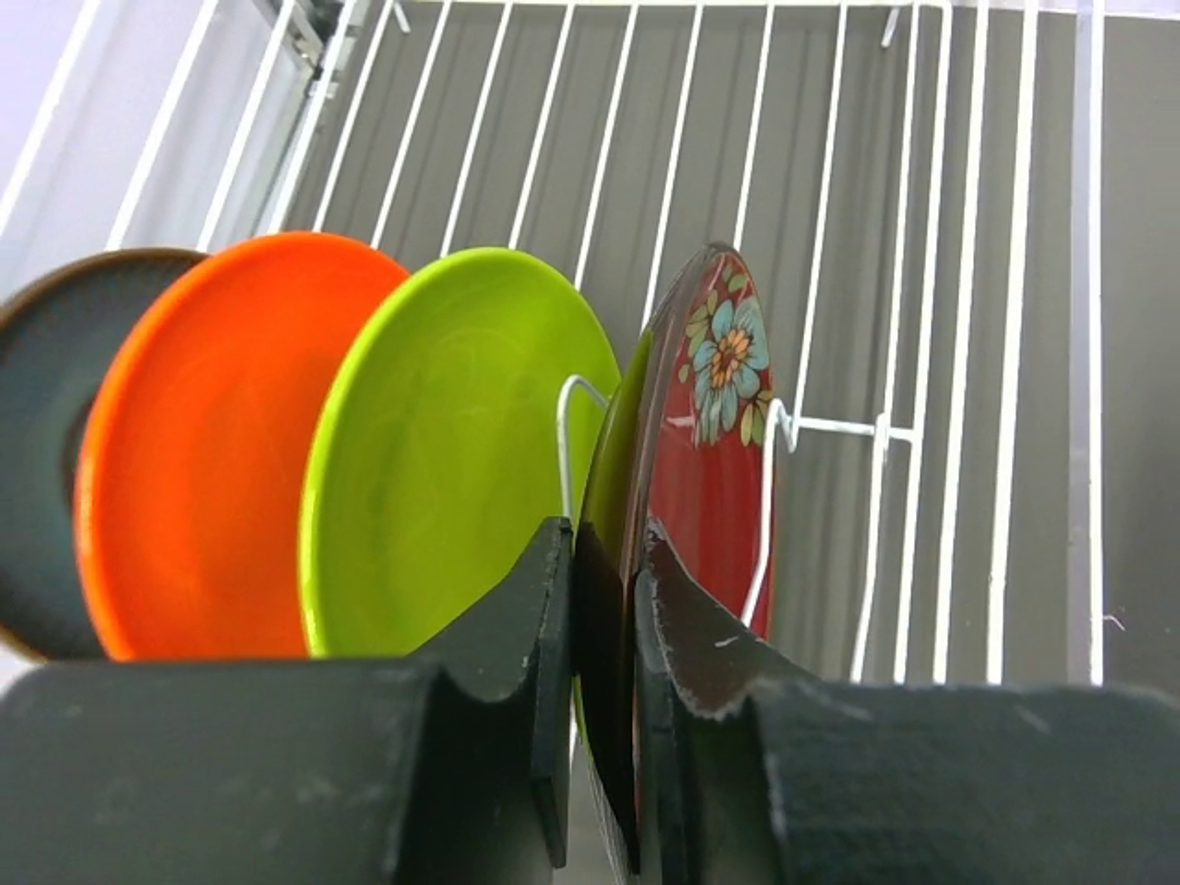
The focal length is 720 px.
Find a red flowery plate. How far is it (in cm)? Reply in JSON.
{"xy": [708, 424], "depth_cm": 18.9}
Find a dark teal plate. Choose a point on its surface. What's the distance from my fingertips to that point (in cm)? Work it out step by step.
Where the fingertips would meet: at (604, 536), depth ~ 14.9 cm
Dark teal plate: at (47, 424), depth ~ 18.7 cm
Forward = object depth - fingertip depth = 18.7 - 14.9 = 3.8 cm
Right of the fingertips ~ -14.6 cm
Down from the fingertips ~ -2.4 cm
Total distance = sqrt(forward**2 + right**2 + down**2) = sqrt(3.8**2 + (-14.6)**2 + (-2.4)**2) = 15.3 cm
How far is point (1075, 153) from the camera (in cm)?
29.3
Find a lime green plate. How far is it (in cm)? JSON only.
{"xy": [452, 443], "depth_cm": 20.0}
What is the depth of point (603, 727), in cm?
10.6
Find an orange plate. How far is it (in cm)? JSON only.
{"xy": [203, 443], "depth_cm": 17.8}
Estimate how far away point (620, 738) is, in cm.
10.3
